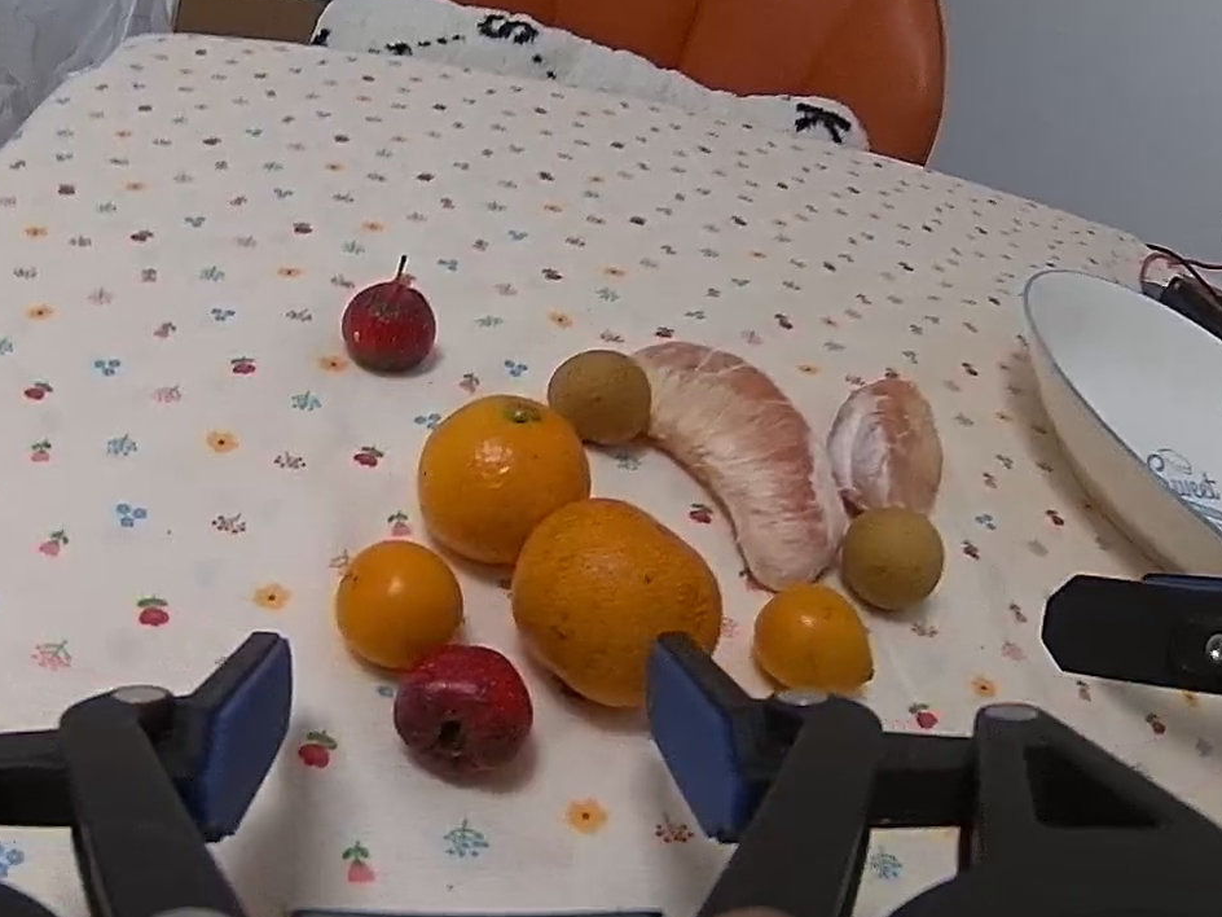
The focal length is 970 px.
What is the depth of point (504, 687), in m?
0.17
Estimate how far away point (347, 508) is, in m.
0.23
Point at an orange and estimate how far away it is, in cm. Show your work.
Position in the image: (602, 578)
Endpoints: (552, 670), (673, 533)
Size in pixels = sqrt((673 - 552)^2 + (670 - 533)^2) = 183 px
True size: about 3.6 cm
Distance from the camera = focal length * true size / size in pixels = 970 * 3.6 / 183 = 19.1 cm
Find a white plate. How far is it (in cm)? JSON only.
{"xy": [1185, 443], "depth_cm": 34.2}
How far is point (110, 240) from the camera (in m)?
0.30
